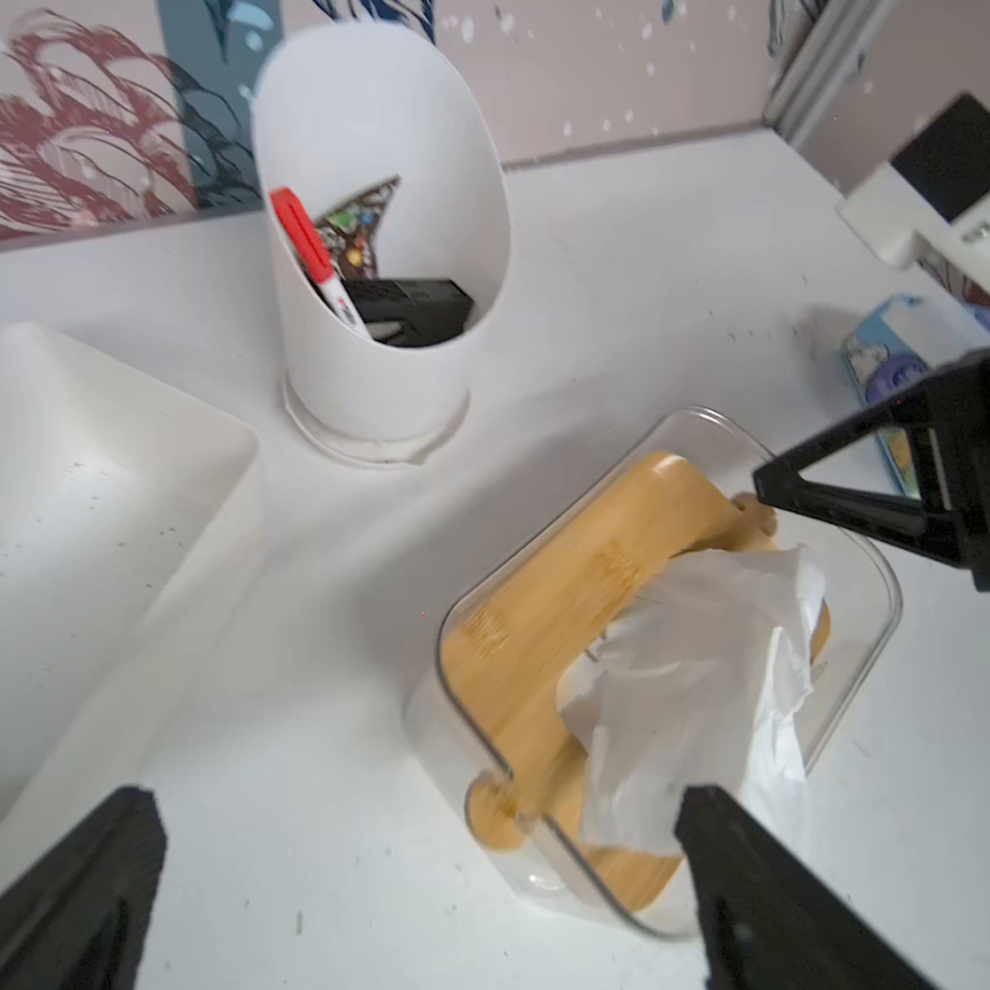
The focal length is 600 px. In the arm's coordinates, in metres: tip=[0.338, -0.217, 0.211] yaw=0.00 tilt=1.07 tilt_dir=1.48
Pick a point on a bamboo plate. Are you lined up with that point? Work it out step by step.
Bamboo plate: pixel (541, 599)
Where the gripper would land if it went straight down: (353, 869)
Gap right in the image: about 0.064 m
Gap up in the image: about 0.082 m
Image right, in the arm's axes = (cos(yaw), sin(yaw)) = (cos(0.00), sin(0.00)) = (1.000, 0.000)
Image up, in the arm's axes = (-sin(yaw), cos(yaw)) = (0.000, 1.000)
Move = gap right * image right + gap up * image up = 0.064 * (1.000, 0.000) + 0.082 * (0.000, 1.000) = (0.064, 0.082) m
Goal = tip + move = (0.338, -0.217) + (0.064, 0.082) = (0.402, -0.135) m
Distance to move = sqrt(0.064^2 + 0.082^2) = 0.104 m
Lined up (within 0.02 m)? 0.104 >= 0.02, so no
